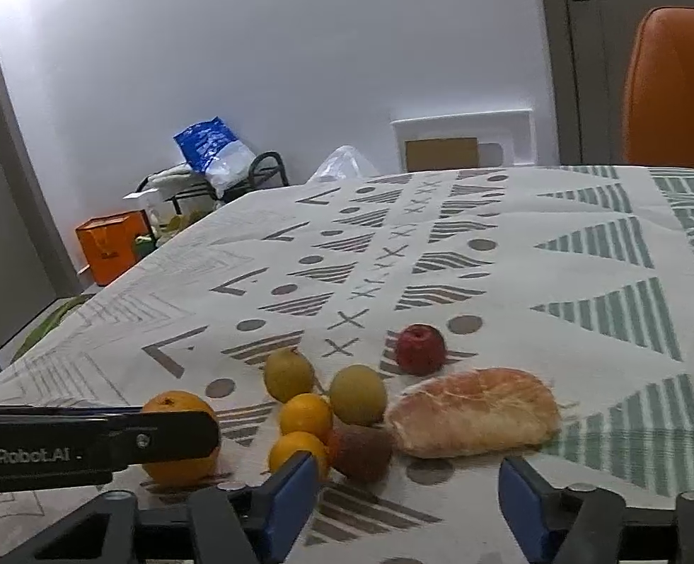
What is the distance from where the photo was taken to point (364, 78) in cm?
170.6

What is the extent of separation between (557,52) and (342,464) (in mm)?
1574

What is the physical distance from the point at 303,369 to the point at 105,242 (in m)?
2.469

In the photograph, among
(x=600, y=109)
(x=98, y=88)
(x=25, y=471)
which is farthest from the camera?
(x=98, y=88)

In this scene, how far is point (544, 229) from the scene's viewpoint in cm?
34.4

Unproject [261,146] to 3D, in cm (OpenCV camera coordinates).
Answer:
(-33.6, -52.7, 198.9)

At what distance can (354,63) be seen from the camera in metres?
1.693

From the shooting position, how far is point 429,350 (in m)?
0.242

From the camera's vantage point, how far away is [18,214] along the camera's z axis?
7.912 ft

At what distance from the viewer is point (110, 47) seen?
2.025m

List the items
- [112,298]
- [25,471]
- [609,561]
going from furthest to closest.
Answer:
[112,298]
[25,471]
[609,561]

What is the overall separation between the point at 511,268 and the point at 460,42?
1451mm

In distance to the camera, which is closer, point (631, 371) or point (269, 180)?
point (631, 371)

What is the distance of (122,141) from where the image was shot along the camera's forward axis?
2248 millimetres

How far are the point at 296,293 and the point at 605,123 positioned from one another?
1.465 metres

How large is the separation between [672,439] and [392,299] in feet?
0.562

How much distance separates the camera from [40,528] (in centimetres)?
20.7

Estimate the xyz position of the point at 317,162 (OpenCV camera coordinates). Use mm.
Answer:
(-114, -443, 1927)

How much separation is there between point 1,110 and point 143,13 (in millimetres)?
967

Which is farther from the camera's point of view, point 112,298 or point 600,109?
point 600,109

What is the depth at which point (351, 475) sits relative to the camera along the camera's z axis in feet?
0.627

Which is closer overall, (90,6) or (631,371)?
(631,371)

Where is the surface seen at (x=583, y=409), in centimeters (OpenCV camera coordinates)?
(9.6, 5.1, 19.6)
